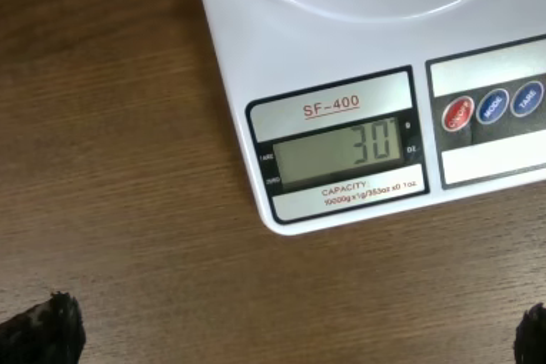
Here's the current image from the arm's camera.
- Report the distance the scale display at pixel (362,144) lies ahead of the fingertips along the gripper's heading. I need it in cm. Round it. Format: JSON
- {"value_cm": 11}
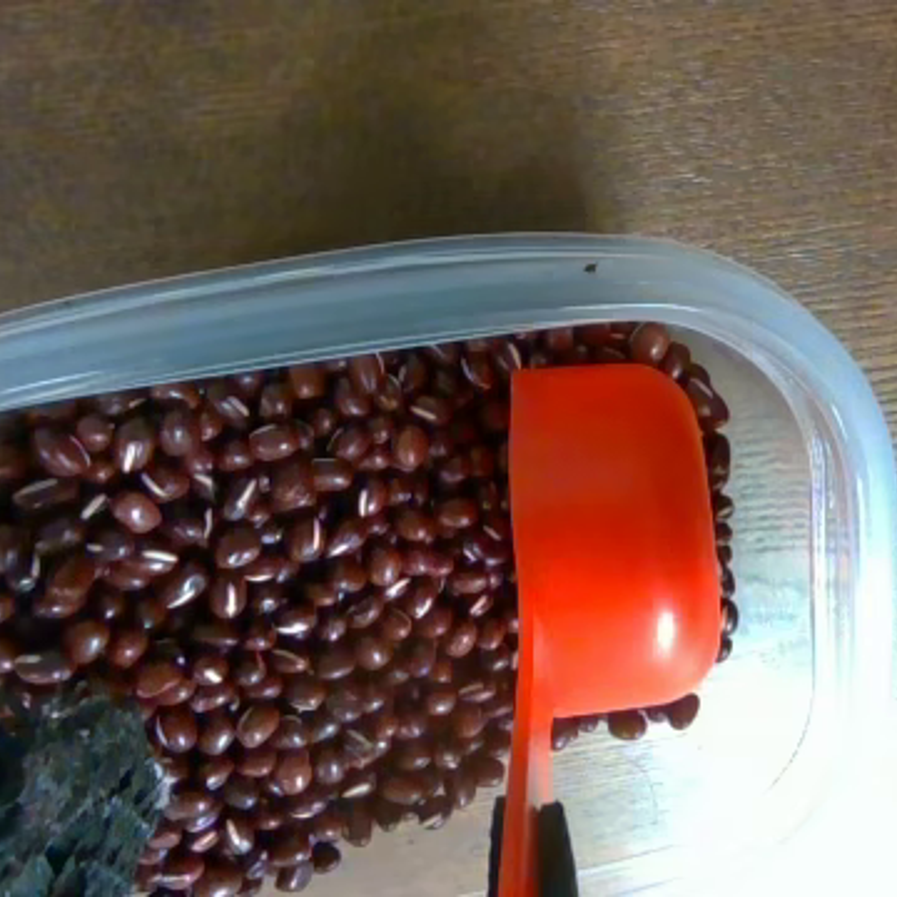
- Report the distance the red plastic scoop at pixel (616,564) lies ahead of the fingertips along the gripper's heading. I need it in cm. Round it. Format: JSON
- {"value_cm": 3}
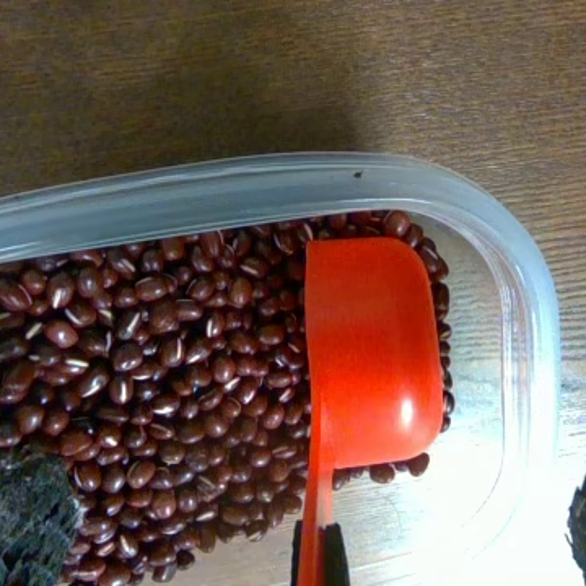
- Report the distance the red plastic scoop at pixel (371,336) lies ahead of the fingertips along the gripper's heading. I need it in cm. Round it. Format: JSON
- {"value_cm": 4}
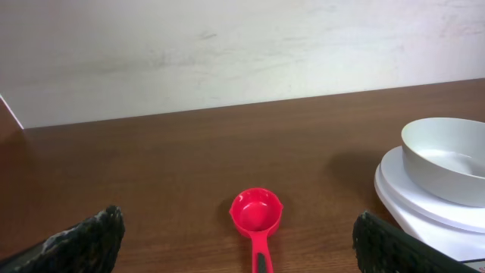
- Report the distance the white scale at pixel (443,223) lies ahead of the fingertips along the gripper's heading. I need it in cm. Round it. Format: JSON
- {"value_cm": 11}
